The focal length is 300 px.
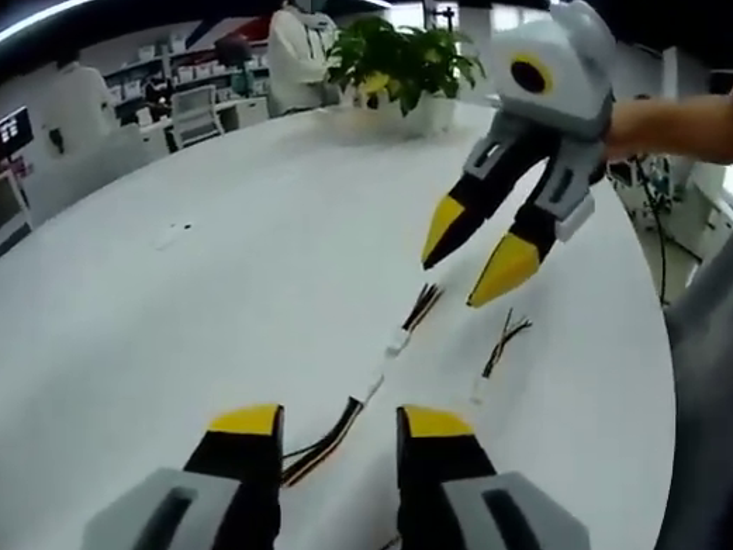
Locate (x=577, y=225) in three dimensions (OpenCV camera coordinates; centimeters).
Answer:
(12.7, -2.8, 14.2)

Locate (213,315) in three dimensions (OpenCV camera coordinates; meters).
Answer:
(-0.131, 0.036, 0.227)

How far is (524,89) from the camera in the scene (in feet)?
0.433

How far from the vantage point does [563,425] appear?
146mm

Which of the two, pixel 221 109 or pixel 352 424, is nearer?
pixel 352 424

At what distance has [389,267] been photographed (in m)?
0.278

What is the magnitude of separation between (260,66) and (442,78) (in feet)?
16.596

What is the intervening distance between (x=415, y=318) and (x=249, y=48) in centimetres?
474.8

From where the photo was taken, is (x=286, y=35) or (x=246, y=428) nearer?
(x=246, y=428)

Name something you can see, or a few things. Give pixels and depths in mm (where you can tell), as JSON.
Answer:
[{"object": "potted plant", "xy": [401, 61], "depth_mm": 527}, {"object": "spare black-wired cable", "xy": [504, 336]}, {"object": "round white table", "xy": [177, 314], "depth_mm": 225}, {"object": "person", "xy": [303, 54], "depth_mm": 1081}]

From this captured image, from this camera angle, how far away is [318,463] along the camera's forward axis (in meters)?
0.140

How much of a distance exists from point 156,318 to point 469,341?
269mm

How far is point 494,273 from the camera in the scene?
15.6 centimetres

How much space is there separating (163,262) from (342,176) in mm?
307

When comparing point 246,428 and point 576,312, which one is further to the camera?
point 576,312

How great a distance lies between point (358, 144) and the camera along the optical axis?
2.094 feet

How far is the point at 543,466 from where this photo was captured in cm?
12.7

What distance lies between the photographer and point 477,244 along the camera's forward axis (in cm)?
31.0
